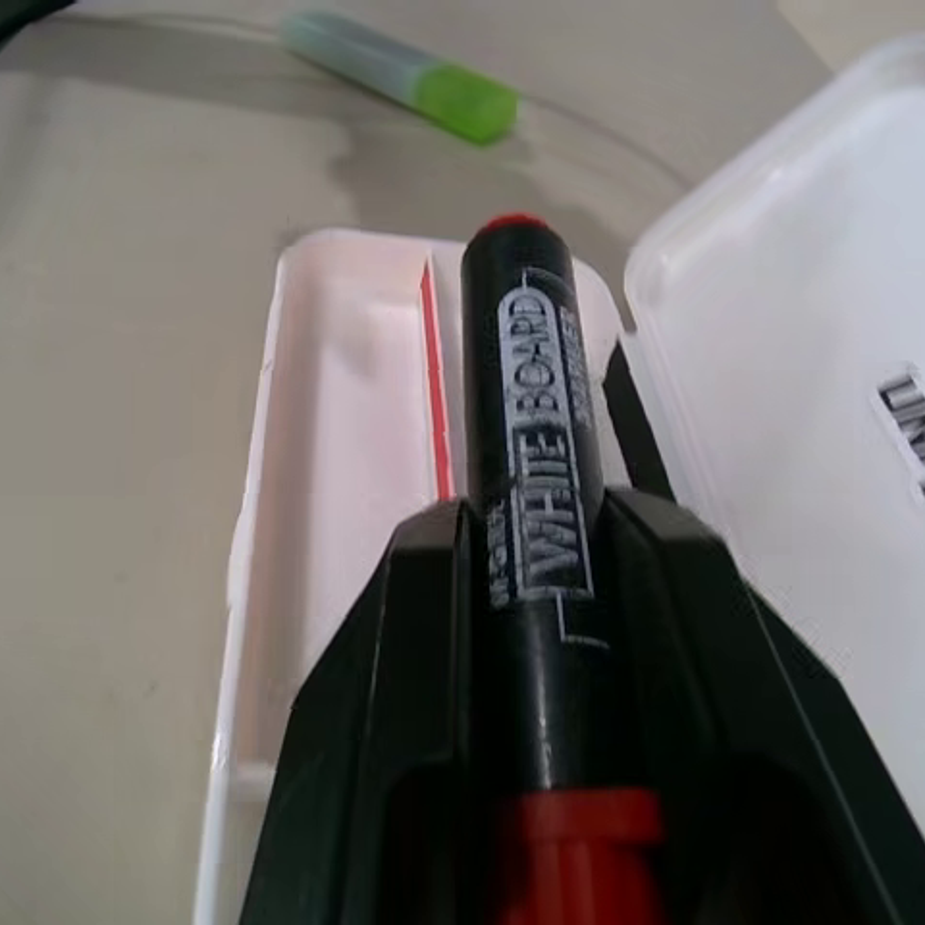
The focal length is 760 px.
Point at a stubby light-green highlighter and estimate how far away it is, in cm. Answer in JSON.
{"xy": [401, 76], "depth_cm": 28.5}
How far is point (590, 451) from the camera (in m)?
0.09
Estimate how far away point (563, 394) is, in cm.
9.7
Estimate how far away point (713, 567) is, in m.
0.07
